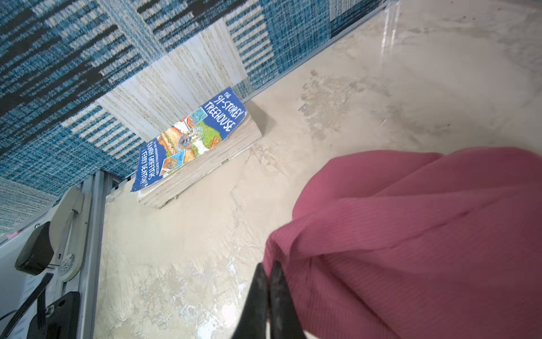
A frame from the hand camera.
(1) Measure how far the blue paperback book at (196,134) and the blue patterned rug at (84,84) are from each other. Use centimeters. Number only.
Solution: 19.2
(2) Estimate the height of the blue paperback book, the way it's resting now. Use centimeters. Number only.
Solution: 3.9
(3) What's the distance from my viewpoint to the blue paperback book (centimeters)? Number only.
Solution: 30.7
